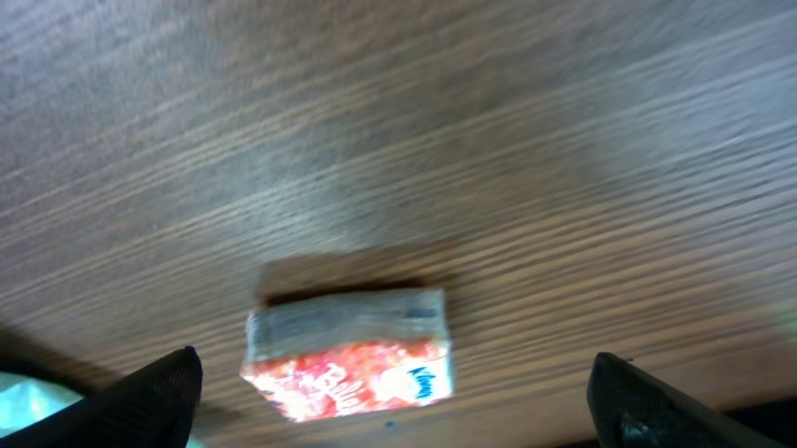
the candy bag, width
Answer in m. Answer: 0.045 meters
I'm curious how long the candy bag is. Answer in m. Answer: 0.071 meters
What's the depth to the candy bag? Answer in m. Answer: 0.135 meters
